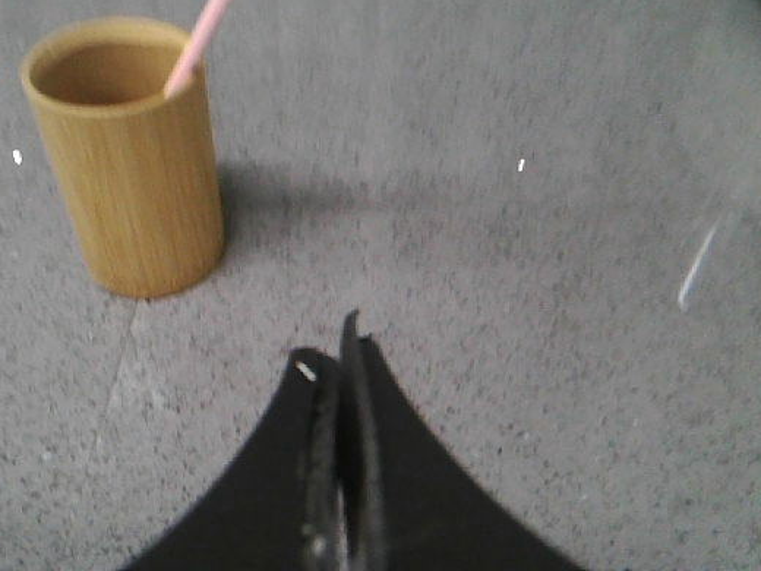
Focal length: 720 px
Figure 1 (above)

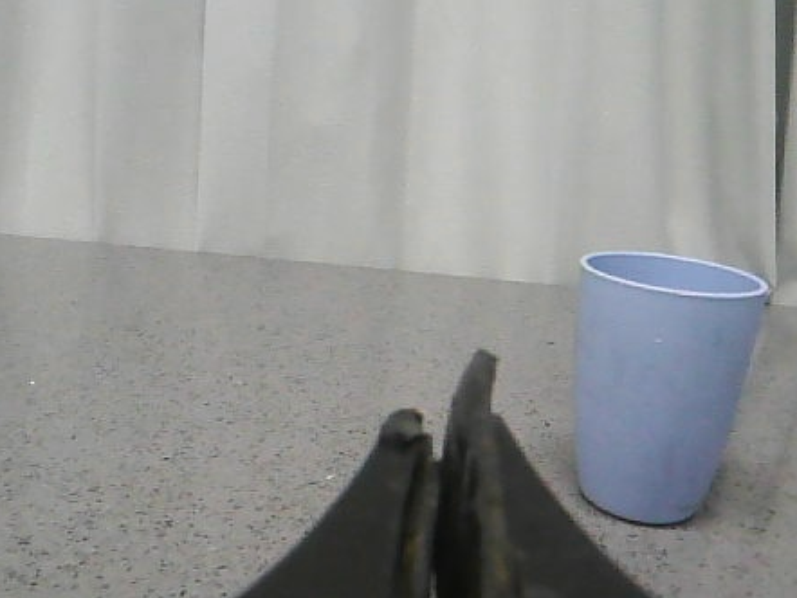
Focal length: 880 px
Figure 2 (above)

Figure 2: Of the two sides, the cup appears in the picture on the right.
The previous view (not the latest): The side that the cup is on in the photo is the left.
